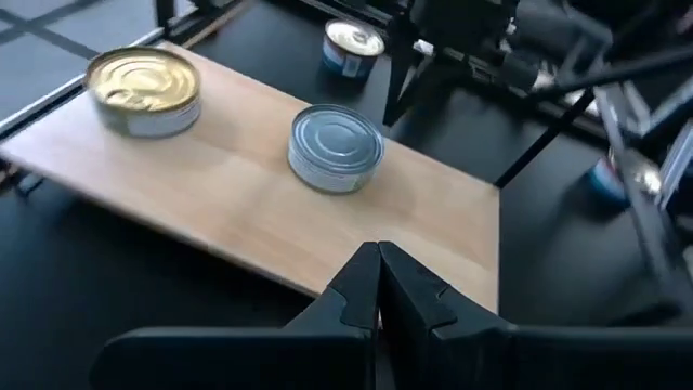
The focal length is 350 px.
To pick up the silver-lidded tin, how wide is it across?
85 millimetres
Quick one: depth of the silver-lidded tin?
317 millimetres
